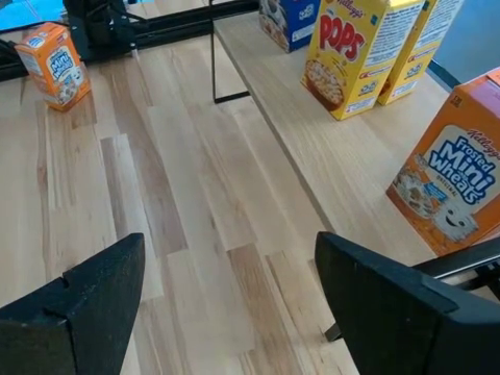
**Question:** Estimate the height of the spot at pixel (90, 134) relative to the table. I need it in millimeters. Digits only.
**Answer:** 0

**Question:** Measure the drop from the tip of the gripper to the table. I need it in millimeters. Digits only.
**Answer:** 305

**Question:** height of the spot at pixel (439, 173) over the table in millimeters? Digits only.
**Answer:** 210

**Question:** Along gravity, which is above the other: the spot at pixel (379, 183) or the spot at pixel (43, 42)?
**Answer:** spot at pixel (379, 183)

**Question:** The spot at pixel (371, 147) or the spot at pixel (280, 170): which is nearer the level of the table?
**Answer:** spot at pixel (280, 170)

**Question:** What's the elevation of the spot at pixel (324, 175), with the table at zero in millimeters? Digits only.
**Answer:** 148

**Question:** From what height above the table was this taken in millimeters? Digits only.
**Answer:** 406

